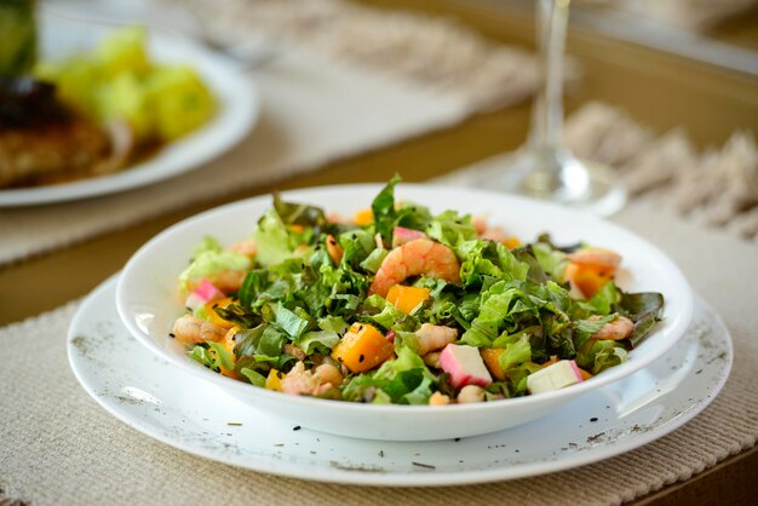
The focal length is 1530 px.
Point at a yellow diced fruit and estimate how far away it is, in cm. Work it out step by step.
Position in the image: (362, 348)
Edge pixels: (332, 355), (391, 343)
Apparent span = sqrt((391 - 332)**2 + (355 - 343)**2) = 60 px
True span ~ 2.3 cm
Depth = focal length * true span / apparent span = 1530 * 2.3 / 60 = 58.6 cm
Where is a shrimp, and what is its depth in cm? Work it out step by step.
Position in the image: (415, 264)
Edge pixels: (374, 277), (454, 256)
Apparent span = sqrt((454 - 374)**2 + (277 - 256)**2) = 83 px
True span ~ 3.4 cm
Depth = focal length * true span / apparent span = 1530 * 3.4 / 83 = 62.7 cm
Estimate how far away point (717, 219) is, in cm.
81.7
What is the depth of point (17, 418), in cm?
62.4
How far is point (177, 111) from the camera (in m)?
0.91
